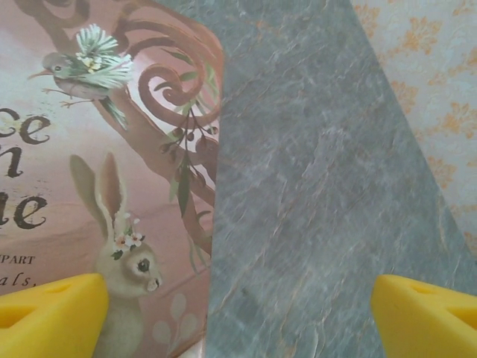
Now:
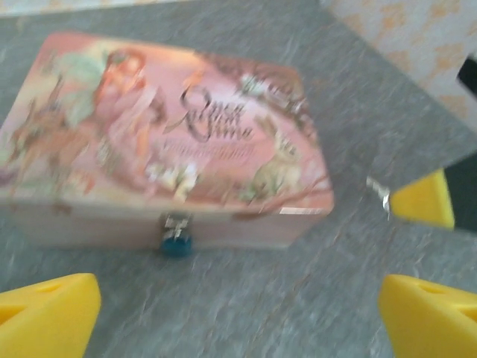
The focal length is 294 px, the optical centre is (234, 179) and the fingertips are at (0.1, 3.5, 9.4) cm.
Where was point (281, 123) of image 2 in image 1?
[139, 182]
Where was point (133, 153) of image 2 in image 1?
out of view
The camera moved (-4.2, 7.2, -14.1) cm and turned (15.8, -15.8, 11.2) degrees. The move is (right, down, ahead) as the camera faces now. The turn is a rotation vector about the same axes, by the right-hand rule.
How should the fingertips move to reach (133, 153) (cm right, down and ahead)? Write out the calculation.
Match in image 1: out of view, so can't triangulate
Depth by eye ≈ 21.3 cm
Right of the camera = (x - centre x) * depth / focal length = (133 - 234) * 21.3 / 294 = -7.3 cm
Down from the camera = (y - centre y) * depth / focal length = (153 - 179) * 21.3 / 294 = -1.9 cm
From the fingertips = (right, down, depth) - fingertips = (-7.3, -1.9, 21.3) - (0.1, 3.5, 9.4) = (-7.4, -5.4, 11.9) cm
Between the fingers? no
